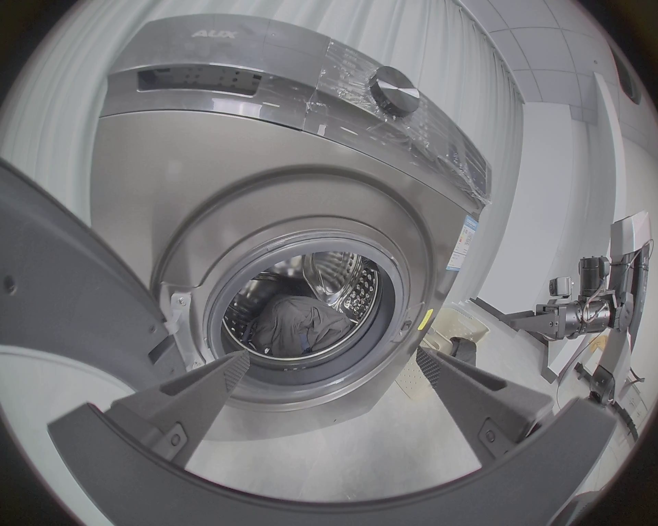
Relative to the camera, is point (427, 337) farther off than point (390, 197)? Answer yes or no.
yes

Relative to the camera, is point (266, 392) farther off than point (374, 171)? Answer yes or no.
yes

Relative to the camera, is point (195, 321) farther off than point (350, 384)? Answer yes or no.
no

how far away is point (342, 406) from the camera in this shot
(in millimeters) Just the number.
402

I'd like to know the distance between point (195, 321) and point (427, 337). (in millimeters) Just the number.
696

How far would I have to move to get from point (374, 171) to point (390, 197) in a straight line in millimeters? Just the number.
42

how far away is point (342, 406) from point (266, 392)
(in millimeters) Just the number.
253

